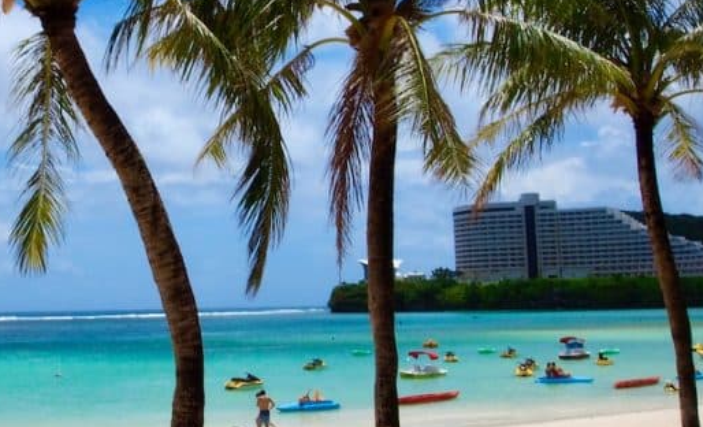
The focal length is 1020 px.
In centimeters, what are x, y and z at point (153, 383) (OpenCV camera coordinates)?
(-839, 726, 4332)

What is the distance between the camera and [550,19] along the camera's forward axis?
9.15m

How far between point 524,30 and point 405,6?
3.17 ft

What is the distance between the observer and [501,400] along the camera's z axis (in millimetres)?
34501

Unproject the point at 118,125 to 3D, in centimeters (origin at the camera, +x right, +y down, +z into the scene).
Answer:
(-147, -56, 636)

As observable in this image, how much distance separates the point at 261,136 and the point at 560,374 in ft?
115

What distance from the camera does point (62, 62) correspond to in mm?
6174

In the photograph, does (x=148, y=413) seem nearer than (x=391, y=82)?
No

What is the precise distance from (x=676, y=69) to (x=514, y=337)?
239 ft

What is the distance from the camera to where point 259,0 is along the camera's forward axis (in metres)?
7.48

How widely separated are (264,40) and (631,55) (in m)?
3.75

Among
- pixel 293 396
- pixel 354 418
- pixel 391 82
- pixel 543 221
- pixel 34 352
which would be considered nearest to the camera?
pixel 391 82

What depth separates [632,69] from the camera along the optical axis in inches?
388

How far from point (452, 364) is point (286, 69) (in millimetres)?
43058

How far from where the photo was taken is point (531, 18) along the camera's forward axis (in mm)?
7846

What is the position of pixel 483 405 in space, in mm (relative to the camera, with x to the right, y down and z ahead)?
(3899, 5835, 32952)

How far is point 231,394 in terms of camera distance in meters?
36.7

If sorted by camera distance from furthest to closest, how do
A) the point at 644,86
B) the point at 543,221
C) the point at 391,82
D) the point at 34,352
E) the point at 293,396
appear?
the point at 34,352, the point at 543,221, the point at 293,396, the point at 644,86, the point at 391,82

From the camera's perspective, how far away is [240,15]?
7.70 meters

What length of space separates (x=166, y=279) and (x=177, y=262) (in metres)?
0.14

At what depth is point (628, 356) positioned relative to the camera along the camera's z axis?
53586 mm

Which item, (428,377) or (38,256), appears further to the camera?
(428,377)

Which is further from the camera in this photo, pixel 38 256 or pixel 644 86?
pixel 644 86
